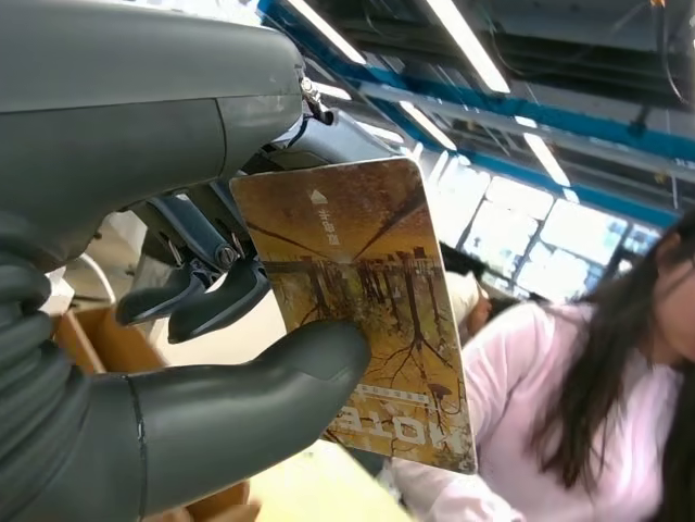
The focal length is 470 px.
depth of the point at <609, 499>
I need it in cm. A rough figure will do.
approximately 58 centimeters

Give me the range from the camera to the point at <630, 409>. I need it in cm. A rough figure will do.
approximately 60 centimeters

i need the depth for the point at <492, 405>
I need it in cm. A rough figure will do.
approximately 65 centimeters

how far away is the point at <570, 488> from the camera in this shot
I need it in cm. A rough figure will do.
approximately 59 centimeters

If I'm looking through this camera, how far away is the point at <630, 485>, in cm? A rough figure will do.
approximately 58 centimeters

